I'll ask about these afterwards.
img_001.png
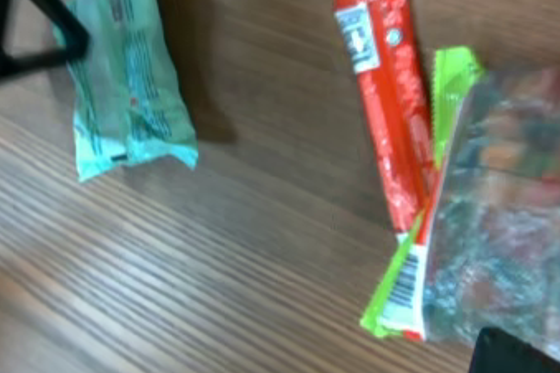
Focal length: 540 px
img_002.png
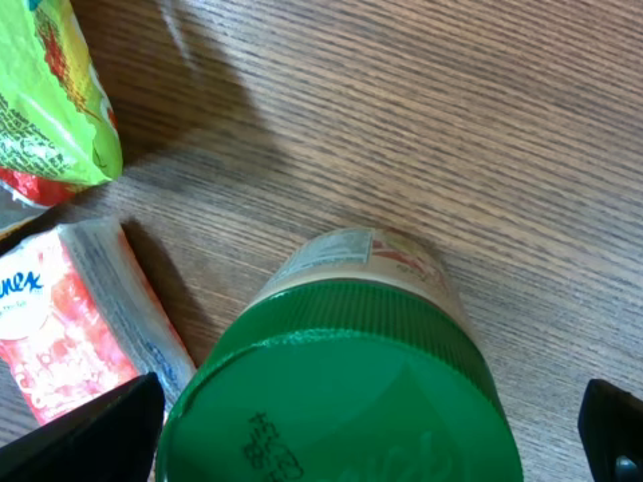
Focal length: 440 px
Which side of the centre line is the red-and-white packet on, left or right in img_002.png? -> Left.
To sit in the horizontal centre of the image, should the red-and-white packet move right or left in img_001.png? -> Left.
